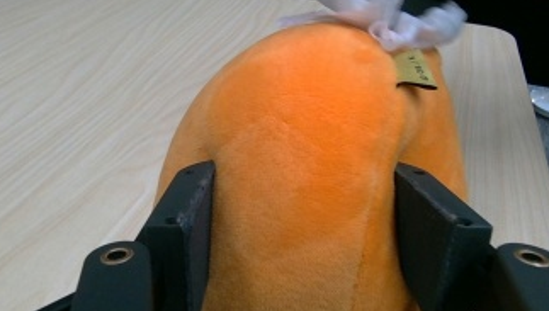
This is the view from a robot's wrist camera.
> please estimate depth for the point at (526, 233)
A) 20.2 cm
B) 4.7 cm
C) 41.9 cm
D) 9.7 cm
A
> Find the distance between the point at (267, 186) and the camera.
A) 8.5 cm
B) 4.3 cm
A
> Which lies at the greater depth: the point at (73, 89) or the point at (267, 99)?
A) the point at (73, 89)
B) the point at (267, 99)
A
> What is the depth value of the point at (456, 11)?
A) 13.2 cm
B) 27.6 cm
A
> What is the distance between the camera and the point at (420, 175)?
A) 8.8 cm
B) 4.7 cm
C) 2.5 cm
A
